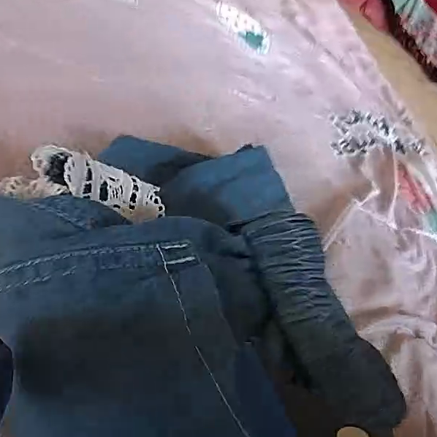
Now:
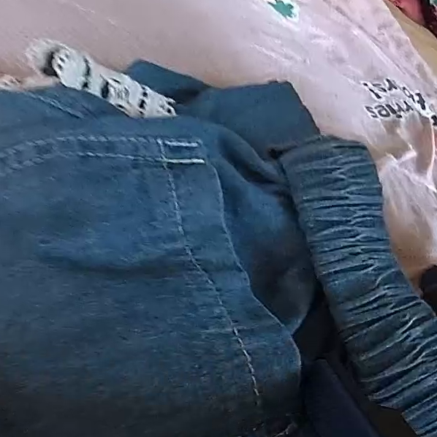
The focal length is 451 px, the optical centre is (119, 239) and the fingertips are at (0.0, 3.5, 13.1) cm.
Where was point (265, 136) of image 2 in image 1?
[240, 212]
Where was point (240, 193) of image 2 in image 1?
[224, 279]
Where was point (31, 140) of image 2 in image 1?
[48, 255]
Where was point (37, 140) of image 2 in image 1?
[53, 255]
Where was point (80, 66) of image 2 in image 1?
[83, 170]
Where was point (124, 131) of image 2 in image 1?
[129, 241]
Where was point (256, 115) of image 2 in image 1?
[232, 192]
